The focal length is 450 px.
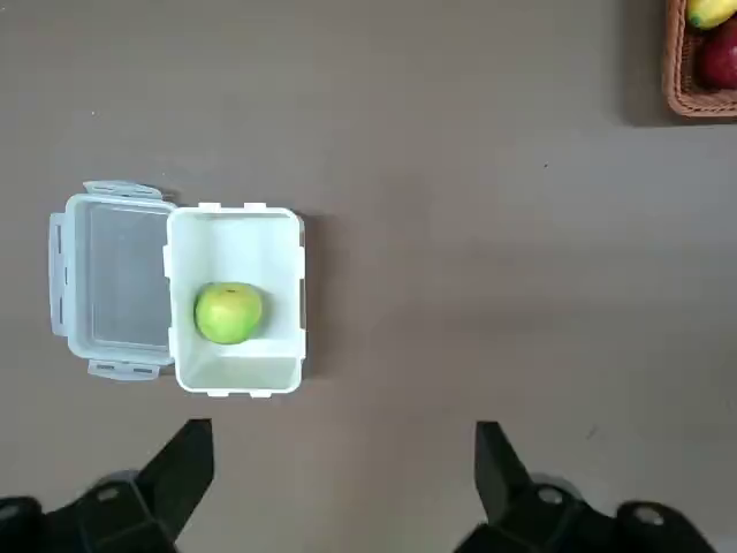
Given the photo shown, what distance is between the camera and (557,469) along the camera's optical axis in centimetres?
65.7

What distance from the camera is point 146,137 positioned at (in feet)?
1.929

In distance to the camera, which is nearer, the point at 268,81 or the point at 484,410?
the point at 268,81

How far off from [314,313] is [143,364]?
0.798ft

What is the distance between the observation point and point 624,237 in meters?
0.610

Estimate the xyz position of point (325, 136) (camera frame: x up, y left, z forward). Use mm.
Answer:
(193, 60, 590)

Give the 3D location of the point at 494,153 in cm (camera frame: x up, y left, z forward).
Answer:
(17.2, -16.5, 59.4)

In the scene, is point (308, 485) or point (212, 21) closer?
point (212, 21)

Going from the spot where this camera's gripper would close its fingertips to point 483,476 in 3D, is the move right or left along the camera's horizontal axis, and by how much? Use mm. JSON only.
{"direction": "right", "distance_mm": 41}

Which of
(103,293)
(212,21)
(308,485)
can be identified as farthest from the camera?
(308,485)

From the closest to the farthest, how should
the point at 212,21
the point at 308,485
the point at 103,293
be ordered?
the point at 212,21 < the point at 103,293 < the point at 308,485

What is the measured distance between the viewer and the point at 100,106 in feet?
1.908

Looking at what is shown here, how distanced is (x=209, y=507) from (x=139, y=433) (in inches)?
5.95

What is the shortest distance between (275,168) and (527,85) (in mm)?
349

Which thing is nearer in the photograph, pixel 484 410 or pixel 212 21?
pixel 212 21

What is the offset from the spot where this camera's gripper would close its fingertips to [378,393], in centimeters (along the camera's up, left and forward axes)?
(-10.8, -1.9, 48.4)

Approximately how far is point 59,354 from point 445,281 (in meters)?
0.555

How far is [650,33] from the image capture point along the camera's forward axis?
1.881 ft

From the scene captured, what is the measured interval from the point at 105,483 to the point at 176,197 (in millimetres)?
562

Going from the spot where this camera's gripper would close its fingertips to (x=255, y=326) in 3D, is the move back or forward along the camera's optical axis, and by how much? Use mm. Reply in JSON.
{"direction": "forward", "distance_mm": 408}

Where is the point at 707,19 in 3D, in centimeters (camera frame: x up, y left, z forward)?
(31.5, -40.2, 53.0)

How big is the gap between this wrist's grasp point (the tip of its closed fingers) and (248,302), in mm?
423

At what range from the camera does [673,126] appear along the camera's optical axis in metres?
0.590

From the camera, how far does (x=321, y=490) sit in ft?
2.170

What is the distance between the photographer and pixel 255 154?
59.2 cm

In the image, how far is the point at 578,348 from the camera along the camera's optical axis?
632 mm
